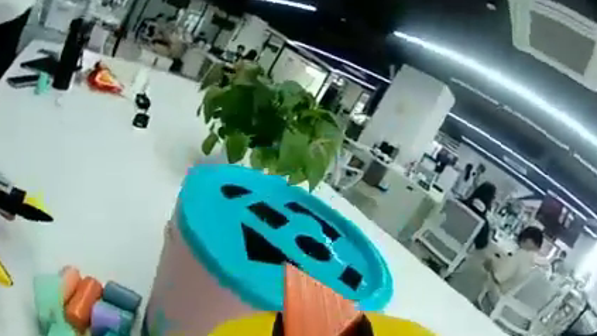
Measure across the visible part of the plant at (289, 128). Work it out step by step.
True size ≈ 33.2 cm
Edges: (203, 100), (339, 145)
Size in pixels = √((339 - 203)² + (145 - 100)²) = 143 px
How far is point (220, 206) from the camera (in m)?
0.220
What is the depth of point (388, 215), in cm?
328.2
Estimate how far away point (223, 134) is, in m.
0.668
